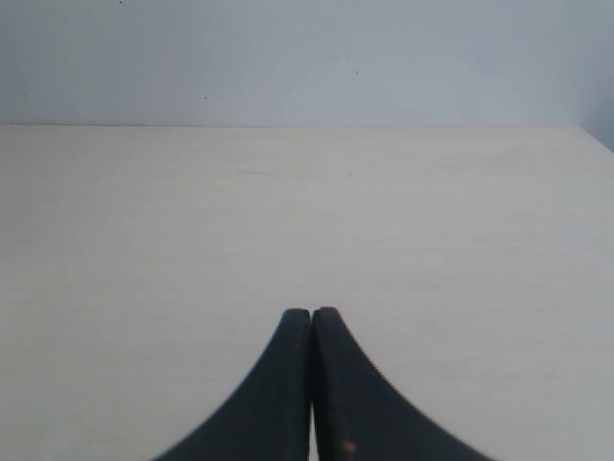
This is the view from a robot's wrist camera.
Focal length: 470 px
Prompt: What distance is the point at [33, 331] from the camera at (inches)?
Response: ~14.1 inches

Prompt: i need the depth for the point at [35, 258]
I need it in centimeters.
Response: ~42.9 centimeters

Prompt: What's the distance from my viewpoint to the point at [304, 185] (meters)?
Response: ~0.550 meters

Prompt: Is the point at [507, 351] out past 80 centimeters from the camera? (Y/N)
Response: N

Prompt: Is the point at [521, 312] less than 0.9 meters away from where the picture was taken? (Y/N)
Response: Y

